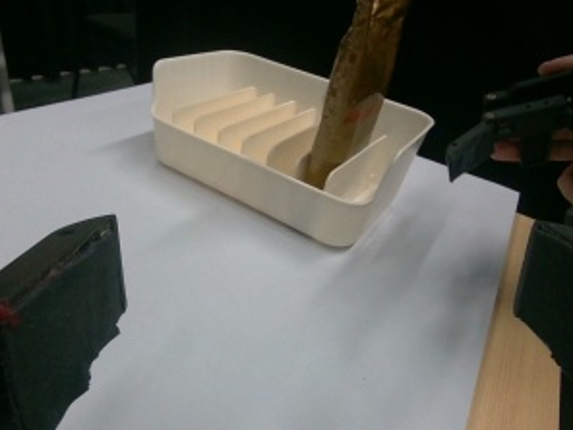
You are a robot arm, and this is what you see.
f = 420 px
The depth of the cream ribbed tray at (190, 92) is 42.2 cm.
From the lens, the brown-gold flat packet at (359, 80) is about 29.8 cm away.
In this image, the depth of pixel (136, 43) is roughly 144.8 cm.
